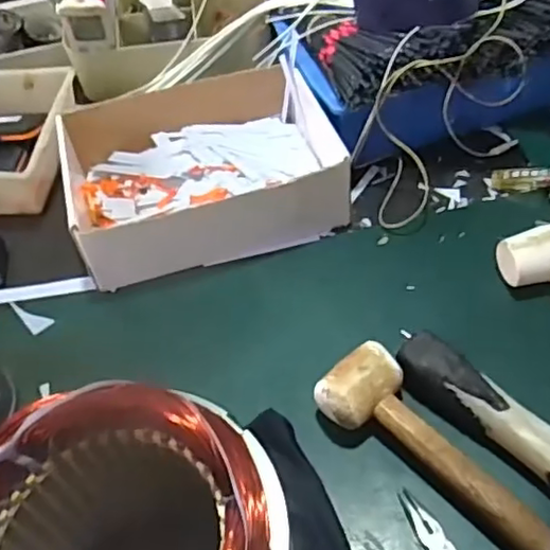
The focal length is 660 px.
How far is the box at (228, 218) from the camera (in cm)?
63.7
